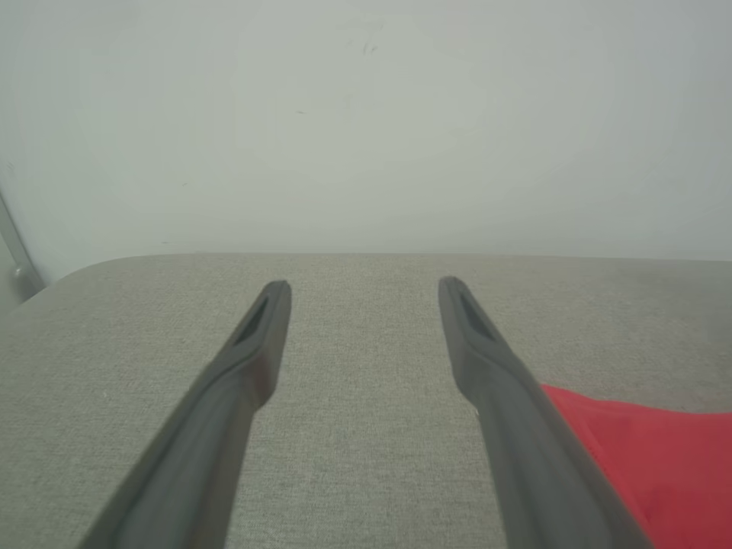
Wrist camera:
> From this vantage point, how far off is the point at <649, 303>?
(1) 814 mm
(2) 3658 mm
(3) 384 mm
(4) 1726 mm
3
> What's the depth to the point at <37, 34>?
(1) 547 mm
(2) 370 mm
1
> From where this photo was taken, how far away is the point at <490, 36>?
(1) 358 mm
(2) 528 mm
2
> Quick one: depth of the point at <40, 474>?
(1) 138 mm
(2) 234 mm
2
